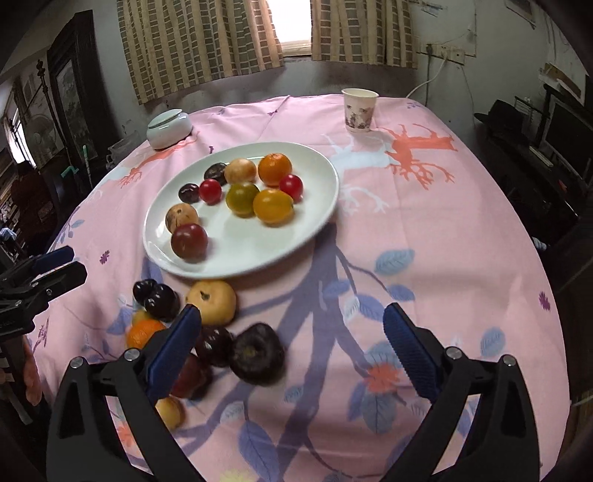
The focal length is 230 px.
[request] Estimate the camera's range to point (278, 192).
1) 0.240 metres
2) 0.170 metres
3) 0.120 metres
4) 0.085 metres
[reply] 1
[request] Estimate the camera's range to point (292, 261).
1) 0.226 metres
2) 0.680 metres
3) 0.391 metres
4) 0.130 metres
[reply] 1
[request] Depth order question: does point (138, 404) come after point (225, 225) going away from the camera?
1) No
2) Yes
[reply] 1
[request] Give the depth of point (287, 274) relative to the camera.
1) 0.218 metres
2) 0.101 metres
[reply] 1
[request] Looking at this photo, what's the depth of point (139, 81)?
1) 0.865 metres
2) 0.476 metres
3) 1.572 metres
[reply] 1
[request] Point (382, 186) is less than 0.4 metres from camera, true?
1) Yes
2) No
[reply] 1
[request] Work out how far point (382, 186) is from point (278, 192).
1) 0.141 metres
2) 0.210 metres
[reply] 1
[request] What's the straight distance from point (139, 81) over to point (138, 404)?
1) 5.595 metres
2) 1.576 metres
3) 2.970 metres
[reply] 2
